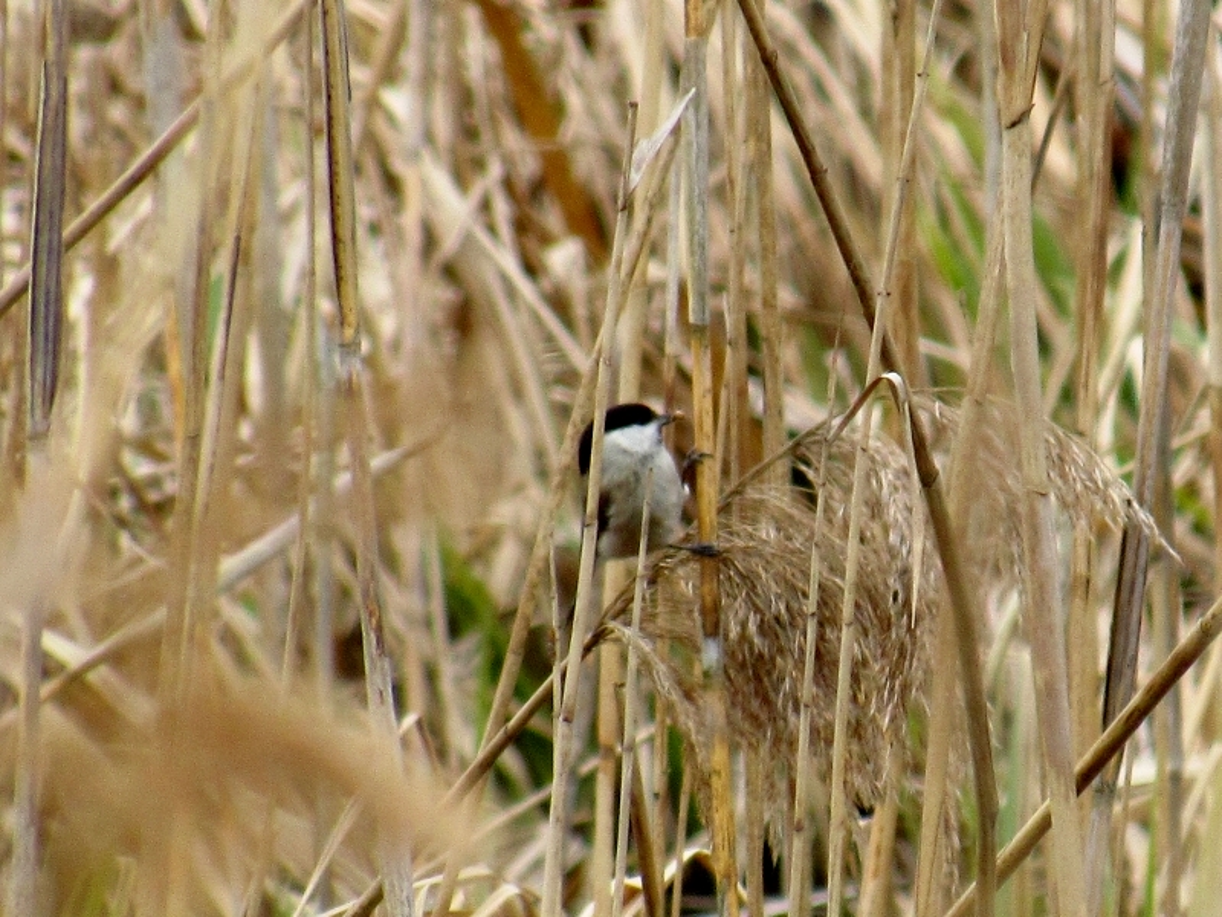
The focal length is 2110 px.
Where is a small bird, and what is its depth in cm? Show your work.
Location: (630, 480)
Edges: (630, 404), (636, 554)
Span in pixels = sqrt((636 - 630)^2 + (554 - 404)^2) = 150 px
Actual span ≈ 4.8 cm
Distance = focal length * actual span / span in pixels = 2110 * 4.8 / 150 = 67.5 cm
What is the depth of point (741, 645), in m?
0.45
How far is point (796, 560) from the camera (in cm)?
44.6
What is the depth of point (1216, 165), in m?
0.49
